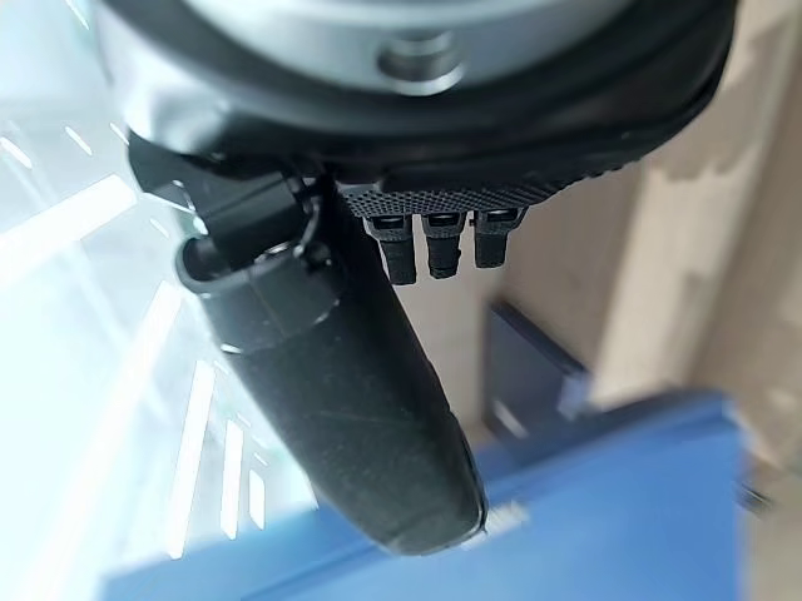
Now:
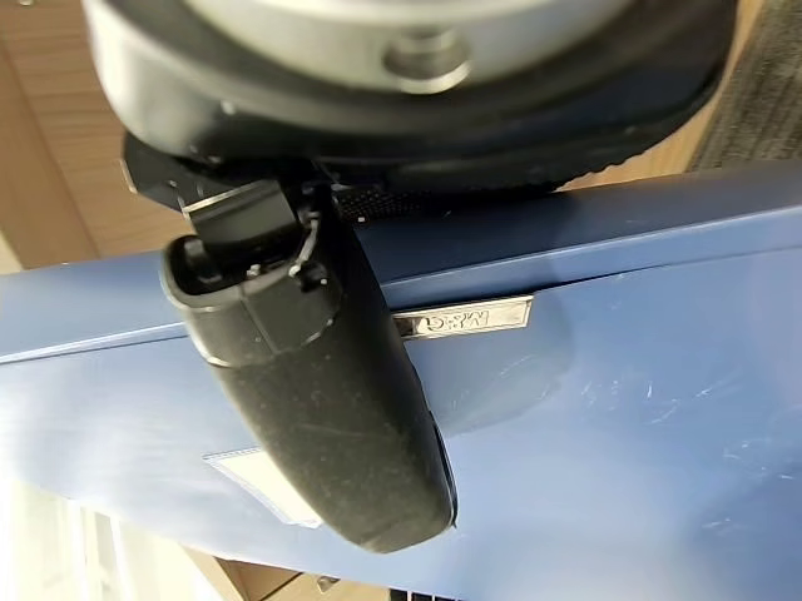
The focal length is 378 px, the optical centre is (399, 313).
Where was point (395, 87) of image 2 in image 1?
moved
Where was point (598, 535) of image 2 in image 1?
out of view
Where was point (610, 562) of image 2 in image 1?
out of view
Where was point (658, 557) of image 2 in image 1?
out of view
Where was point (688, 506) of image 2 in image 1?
out of view
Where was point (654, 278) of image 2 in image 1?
out of view
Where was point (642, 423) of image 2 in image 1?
out of view
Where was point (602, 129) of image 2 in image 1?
on the gripper
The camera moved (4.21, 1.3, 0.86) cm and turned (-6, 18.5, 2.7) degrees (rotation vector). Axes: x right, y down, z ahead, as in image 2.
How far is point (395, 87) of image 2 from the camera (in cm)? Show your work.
Match in image 1: it moved, so can't triangulate
Estimated depth ≈ 5.0 cm
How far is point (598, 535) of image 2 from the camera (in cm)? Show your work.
Match in image 1: out of view, so can't triangulate
Estimated depth ≈ 16.2 cm
